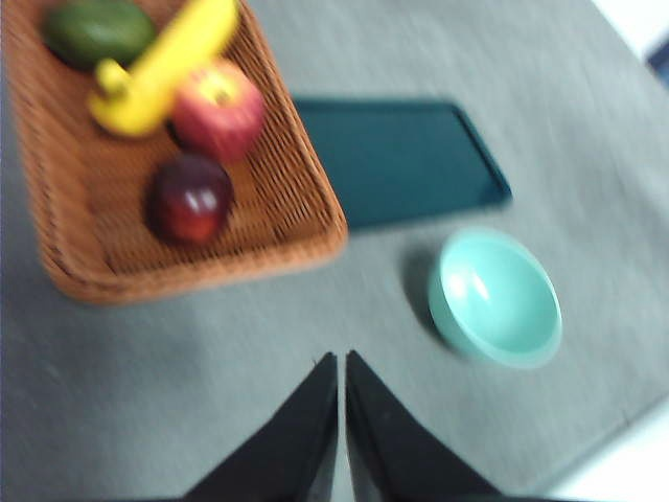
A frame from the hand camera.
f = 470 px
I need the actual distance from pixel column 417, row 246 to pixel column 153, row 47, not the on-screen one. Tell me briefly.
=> Measured point to point, pixel column 417, row 246 and pixel column 153, row 47 are 29.2cm apart.
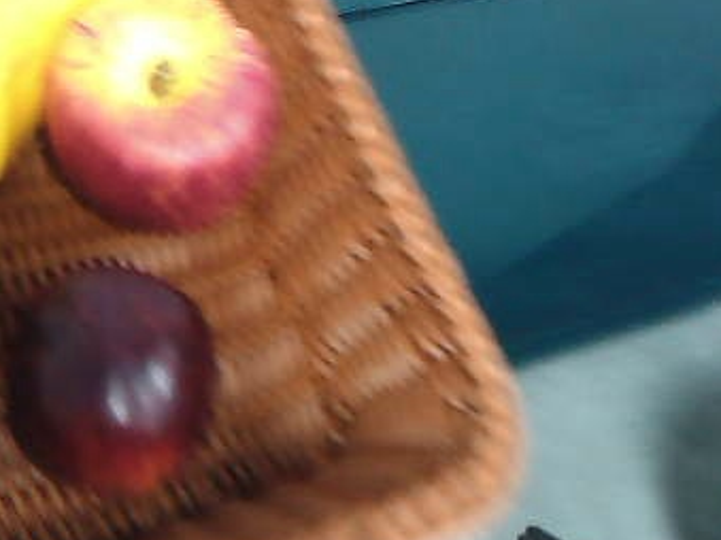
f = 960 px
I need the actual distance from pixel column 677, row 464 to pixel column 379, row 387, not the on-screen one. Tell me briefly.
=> Measured point to point, pixel column 677, row 464 and pixel column 379, row 387 are 12.6cm apart.
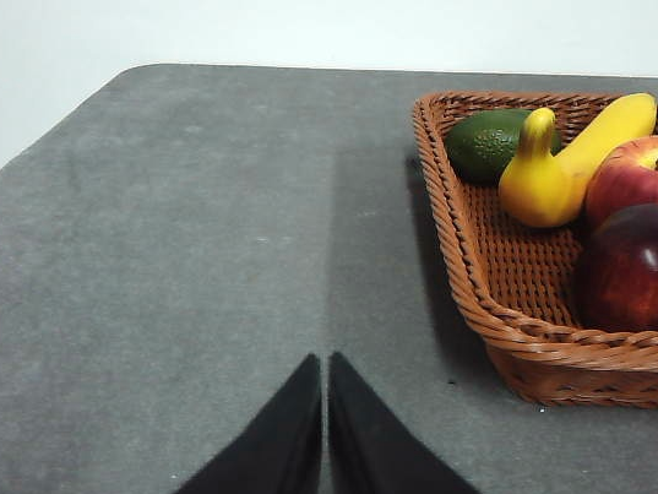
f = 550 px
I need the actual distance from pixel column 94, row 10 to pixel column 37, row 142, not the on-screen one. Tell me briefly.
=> Measured point to point, pixel column 94, row 10 and pixel column 37, row 142 are 25.1cm apart.
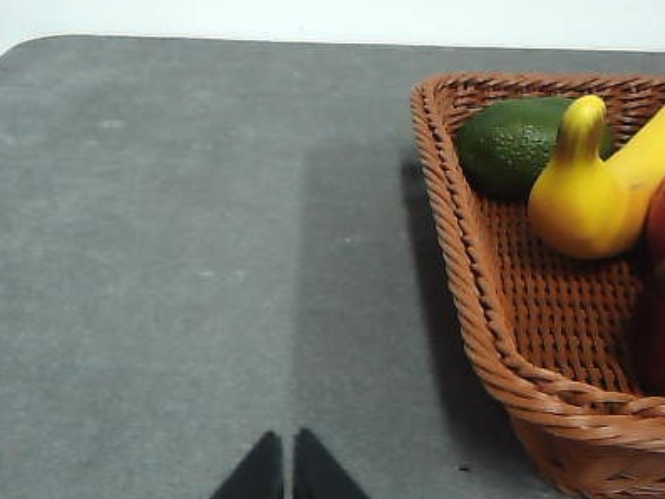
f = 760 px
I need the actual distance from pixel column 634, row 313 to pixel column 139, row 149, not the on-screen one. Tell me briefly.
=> Measured point to point, pixel column 634, row 313 and pixel column 139, row 149 are 32.9cm apart.
